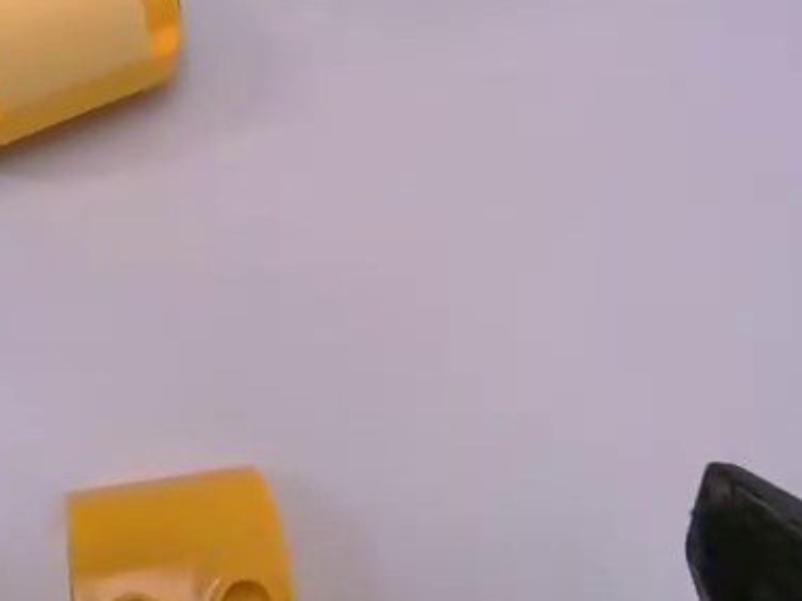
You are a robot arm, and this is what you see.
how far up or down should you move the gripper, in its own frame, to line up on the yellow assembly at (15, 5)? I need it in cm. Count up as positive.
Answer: 4.2
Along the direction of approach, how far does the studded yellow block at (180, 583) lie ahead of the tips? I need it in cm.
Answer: 1.3
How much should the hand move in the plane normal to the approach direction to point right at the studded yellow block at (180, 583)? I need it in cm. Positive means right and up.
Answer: [-1.5, -2.6]
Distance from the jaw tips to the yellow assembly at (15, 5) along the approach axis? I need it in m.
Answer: 0.080
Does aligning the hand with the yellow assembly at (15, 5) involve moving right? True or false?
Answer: false
